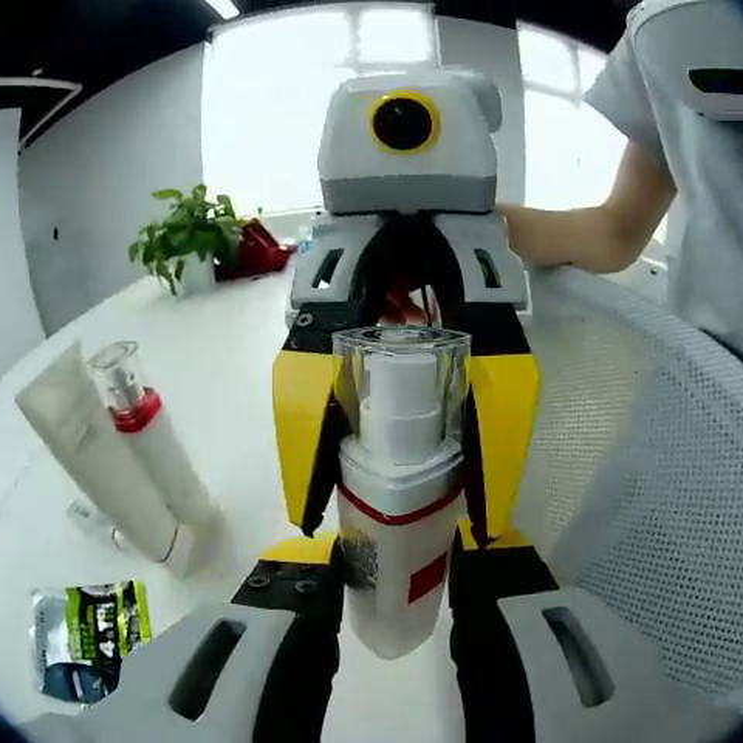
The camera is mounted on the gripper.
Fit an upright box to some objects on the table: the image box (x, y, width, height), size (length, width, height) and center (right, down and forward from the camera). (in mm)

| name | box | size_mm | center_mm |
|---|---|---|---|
| white squeeze tube | [334, 327, 137, 332] | [44, 32, 204] | [9, 92, 107] |

